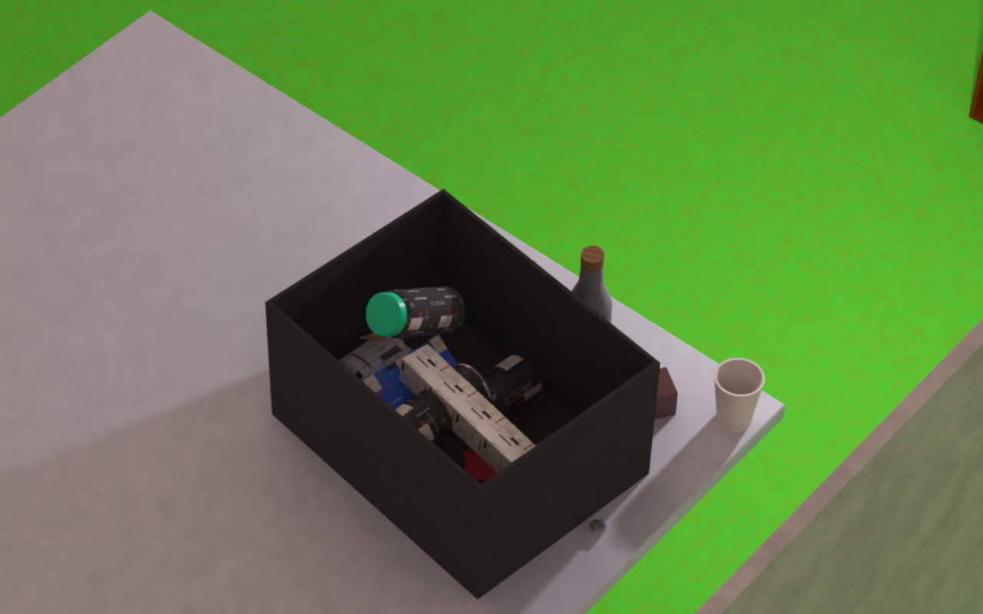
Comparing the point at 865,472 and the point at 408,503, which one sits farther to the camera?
the point at 408,503

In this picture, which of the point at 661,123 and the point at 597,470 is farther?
the point at 661,123

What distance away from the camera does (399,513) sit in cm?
347.4

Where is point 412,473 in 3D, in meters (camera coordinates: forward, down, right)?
(3.383, 0.204, -0.096)

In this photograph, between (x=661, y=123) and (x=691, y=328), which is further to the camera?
(x=661, y=123)

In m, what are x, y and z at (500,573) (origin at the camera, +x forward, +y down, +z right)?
(3.430, 0.331, 0.011)

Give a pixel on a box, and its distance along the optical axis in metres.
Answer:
(465, 408), 3.391 metres

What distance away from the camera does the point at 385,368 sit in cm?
346.3

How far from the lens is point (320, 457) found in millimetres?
3572

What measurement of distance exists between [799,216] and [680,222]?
0.216 m

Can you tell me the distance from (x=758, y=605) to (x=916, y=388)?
30.8cm

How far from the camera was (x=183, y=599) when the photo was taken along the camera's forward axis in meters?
3.419

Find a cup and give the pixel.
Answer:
(737, 393)

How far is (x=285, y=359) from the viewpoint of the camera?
3.499m

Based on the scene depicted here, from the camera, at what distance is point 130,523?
3.496 m

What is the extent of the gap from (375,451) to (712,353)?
145.0 cm

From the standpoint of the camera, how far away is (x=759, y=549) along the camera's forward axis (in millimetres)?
2817

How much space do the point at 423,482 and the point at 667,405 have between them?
40.4 centimetres

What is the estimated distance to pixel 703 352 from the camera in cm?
478.3
